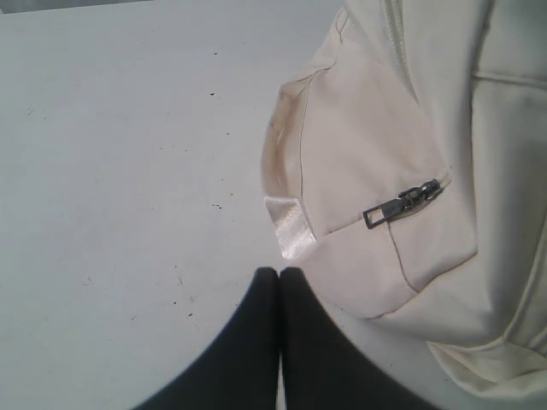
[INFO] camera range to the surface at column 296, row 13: 51.9 cm
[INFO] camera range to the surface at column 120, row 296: 24.9 cm
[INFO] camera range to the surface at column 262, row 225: 27.9 cm
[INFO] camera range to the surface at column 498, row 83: 12.5 cm
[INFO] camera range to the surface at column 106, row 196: 31.2 cm
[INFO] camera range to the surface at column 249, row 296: 9.7 cm
